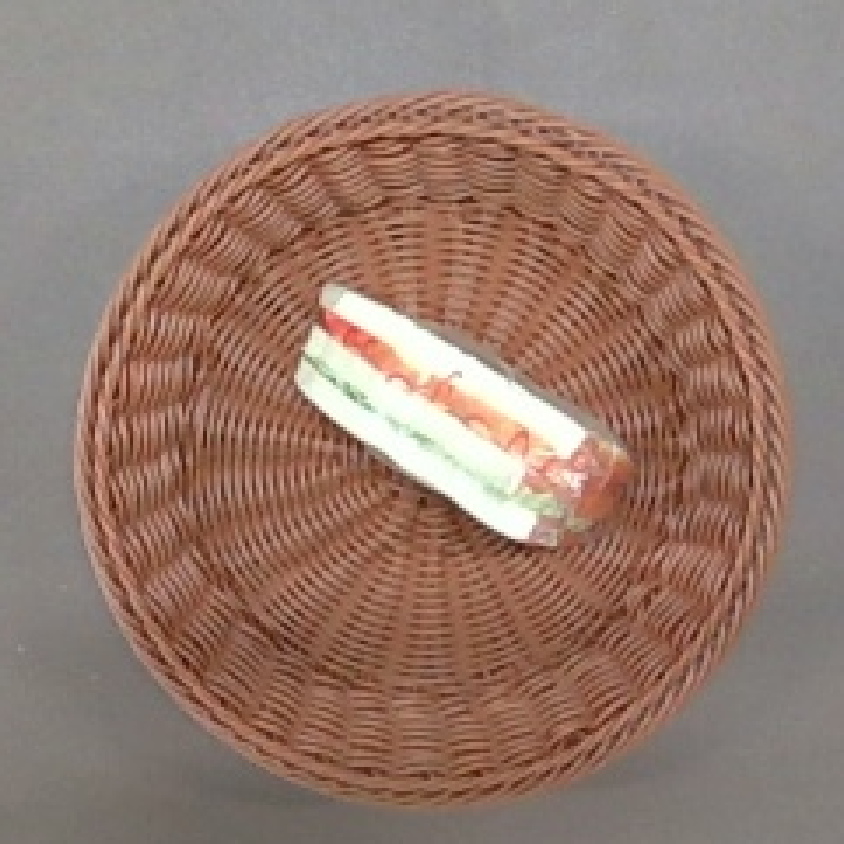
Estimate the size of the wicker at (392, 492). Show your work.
Physical span ≈ 29.1 cm
Opposite edges: (182, 703), (684, 201)
Apparent span = √((684 − 182)² + (703 − 201)²) = 710 px
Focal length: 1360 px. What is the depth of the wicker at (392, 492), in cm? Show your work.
Depth = focal length × physical span / apparent span = 1360 × 29.1 / 710 = 55.7 cm
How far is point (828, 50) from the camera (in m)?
0.571
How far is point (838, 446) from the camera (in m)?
0.609
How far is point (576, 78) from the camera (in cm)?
57.4
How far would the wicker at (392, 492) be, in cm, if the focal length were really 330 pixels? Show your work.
Depth = focal length × physical span / apparent span = 330 × 29.1 / 710 = 13.5 cm
